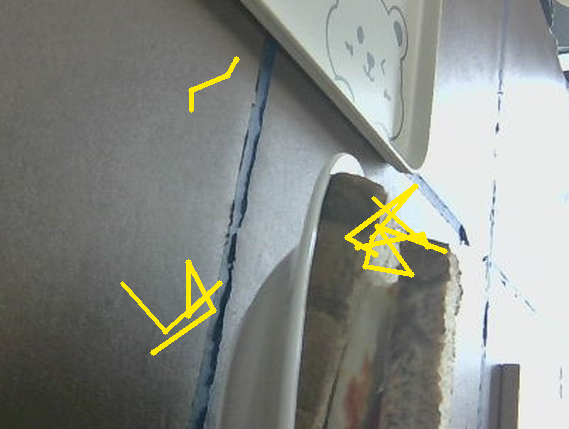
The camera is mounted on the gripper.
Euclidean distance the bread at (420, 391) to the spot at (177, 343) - 3.7 inches
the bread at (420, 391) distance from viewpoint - 7.0 inches
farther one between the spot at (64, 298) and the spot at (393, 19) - the spot at (393, 19)
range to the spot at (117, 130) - 8.4 inches
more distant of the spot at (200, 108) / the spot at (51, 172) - the spot at (200, 108)
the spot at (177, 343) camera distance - 9.3 inches
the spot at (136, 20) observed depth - 8.7 inches
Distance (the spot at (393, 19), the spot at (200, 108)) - 8.5 inches
